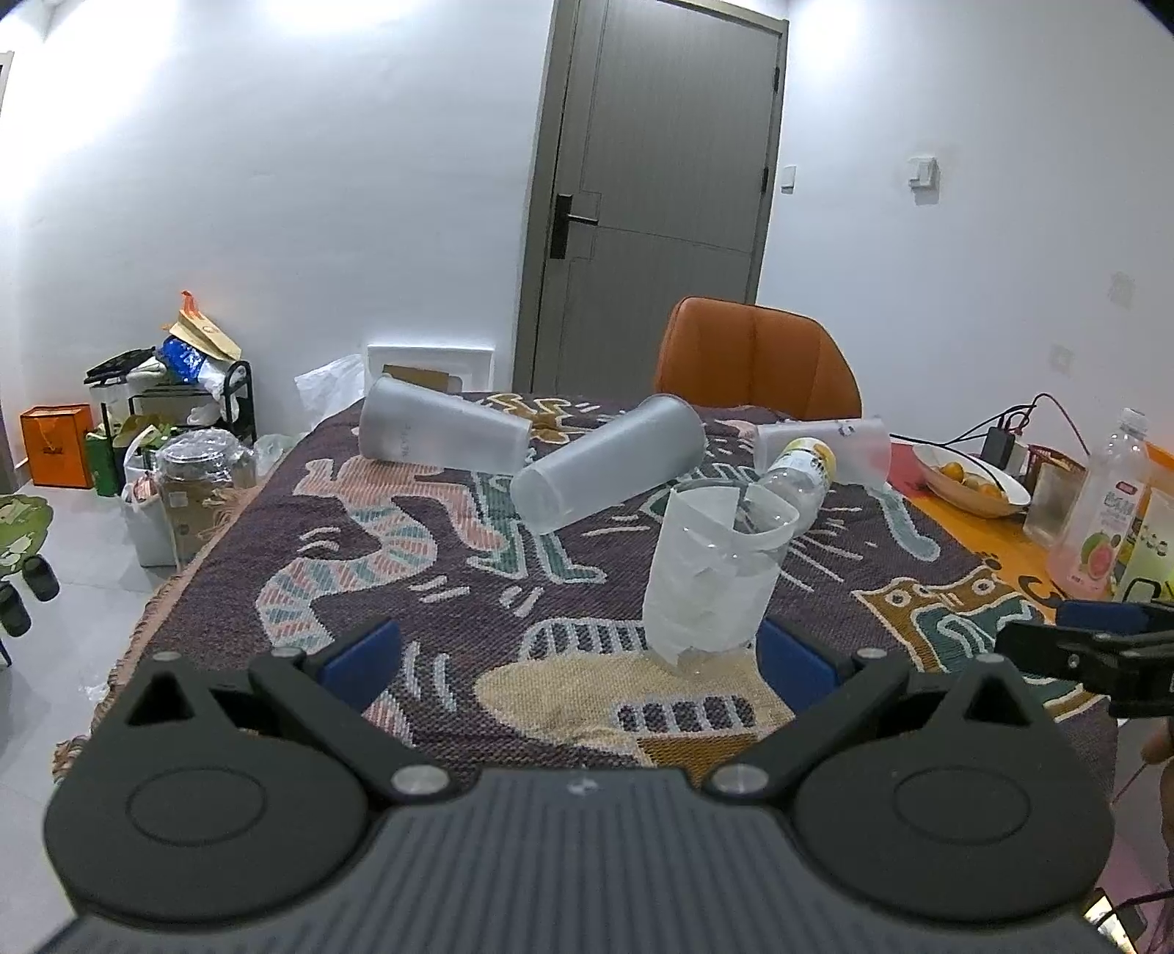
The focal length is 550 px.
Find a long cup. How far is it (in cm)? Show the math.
Pixel: (650, 445)
Opposite edges: (591, 432), (626, 499)
Size in pixels = √((626 − 591)² + (499 − 432)²) = 76 px
True size ≈ 6.7 cm
Depth = focal length × true size ÷ size in pixels = 550 × 6.7 ÷ 76 = 48.5 cm
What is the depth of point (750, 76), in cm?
154.8
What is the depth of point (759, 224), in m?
1.824
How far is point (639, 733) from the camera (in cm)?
25.8
